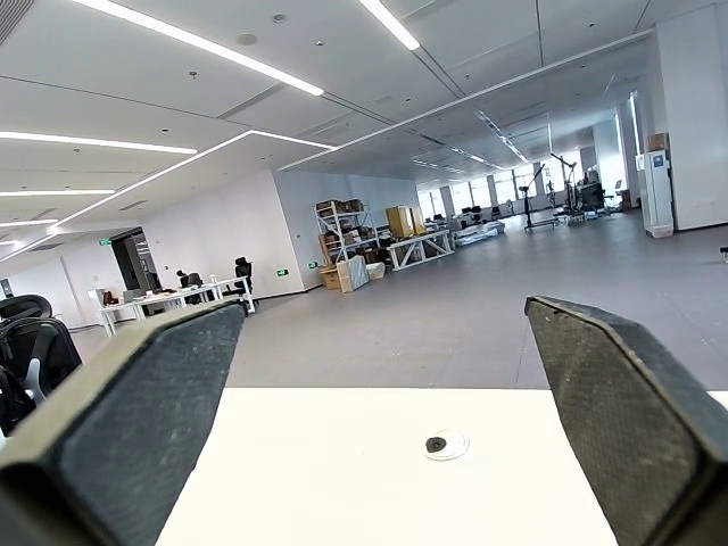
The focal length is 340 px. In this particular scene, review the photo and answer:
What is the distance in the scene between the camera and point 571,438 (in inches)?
3.20

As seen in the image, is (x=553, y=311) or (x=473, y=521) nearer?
(x=553, y=311)

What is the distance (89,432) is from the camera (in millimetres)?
64

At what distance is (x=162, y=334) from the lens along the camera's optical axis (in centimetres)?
7.2

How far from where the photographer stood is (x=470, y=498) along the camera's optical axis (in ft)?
1.136

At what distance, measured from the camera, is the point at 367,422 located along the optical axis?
0.523m

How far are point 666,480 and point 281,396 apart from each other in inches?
27.40

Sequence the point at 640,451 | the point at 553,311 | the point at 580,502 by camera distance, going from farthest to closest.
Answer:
the point at 580,502
the point at 553,311
the point at 640,451

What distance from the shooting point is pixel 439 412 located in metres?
0.505

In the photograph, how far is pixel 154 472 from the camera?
0.075 m

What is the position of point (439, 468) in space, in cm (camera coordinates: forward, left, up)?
(39.7, -7.2, -20.5)

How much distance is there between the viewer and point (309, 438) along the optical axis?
51.9 cm

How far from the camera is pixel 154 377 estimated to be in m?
0.072

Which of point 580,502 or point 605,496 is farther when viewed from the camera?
point 580,502

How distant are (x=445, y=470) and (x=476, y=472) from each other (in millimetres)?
34

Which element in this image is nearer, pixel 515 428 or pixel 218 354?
pixel 218 354

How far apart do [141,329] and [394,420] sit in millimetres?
484

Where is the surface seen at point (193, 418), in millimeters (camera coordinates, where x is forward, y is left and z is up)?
(79, 42, -29)

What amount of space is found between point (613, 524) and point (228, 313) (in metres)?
0.100

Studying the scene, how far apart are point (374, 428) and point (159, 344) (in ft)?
1.563

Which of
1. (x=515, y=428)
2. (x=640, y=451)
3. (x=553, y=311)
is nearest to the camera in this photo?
(x=640, y=451)

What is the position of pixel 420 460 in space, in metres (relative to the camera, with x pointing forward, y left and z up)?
(0.418, -0.053, -0.206)
